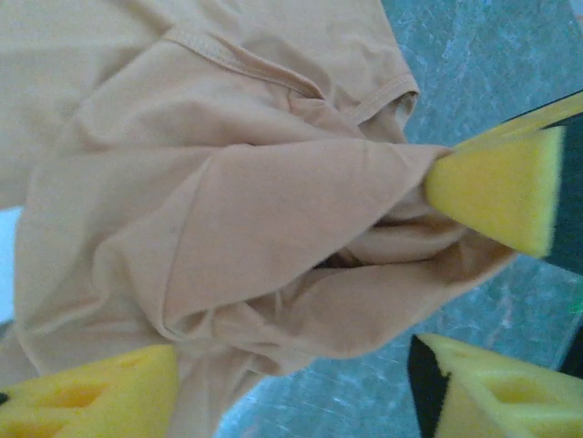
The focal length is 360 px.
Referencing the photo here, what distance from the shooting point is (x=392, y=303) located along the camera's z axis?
14.0 cm

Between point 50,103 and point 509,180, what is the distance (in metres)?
0.177

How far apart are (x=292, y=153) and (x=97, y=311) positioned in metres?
0.096

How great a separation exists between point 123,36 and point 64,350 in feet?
0.468

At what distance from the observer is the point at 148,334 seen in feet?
0.467

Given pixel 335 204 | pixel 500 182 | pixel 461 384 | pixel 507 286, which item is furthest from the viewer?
pixel 507 286

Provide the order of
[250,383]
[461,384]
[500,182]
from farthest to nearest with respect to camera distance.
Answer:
[250,383] → [500,182] → [461,384]

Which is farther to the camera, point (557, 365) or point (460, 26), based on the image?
point (557, 365)

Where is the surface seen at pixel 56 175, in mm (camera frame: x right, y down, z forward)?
(-92, -18, 142)

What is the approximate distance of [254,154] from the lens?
13.5 cm

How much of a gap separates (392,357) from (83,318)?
0.604 feet

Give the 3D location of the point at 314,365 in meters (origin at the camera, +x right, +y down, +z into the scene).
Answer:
(0.016, 0.084, 0.205)

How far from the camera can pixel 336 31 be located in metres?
0.232

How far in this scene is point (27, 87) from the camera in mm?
151

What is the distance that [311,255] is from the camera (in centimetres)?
12.9

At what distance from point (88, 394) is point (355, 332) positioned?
9.9cm

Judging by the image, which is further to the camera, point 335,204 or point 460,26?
point 460,26

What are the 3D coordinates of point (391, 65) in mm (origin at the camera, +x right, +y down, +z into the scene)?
(71, -105, 241)

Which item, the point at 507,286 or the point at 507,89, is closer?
the point at 507,286

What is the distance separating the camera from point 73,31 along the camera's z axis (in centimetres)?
16.2

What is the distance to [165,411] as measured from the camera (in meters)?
0.084

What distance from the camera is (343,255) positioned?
0.155 m
